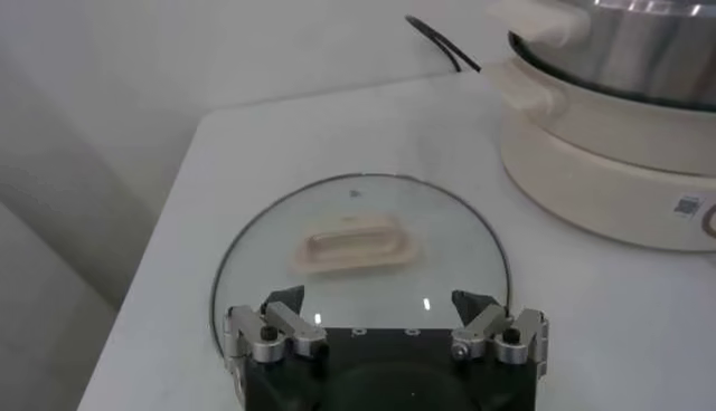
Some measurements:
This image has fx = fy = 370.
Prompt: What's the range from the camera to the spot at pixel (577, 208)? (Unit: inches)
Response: 13.7

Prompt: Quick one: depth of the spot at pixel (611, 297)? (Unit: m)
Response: 0.312

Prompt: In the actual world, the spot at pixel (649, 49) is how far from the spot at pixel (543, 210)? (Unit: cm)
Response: 18.4

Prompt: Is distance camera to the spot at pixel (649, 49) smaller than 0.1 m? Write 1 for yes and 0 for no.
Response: 0

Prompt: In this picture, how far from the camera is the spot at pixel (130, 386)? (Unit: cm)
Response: 30.7

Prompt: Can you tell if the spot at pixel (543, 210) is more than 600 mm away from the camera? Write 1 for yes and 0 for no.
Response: 0

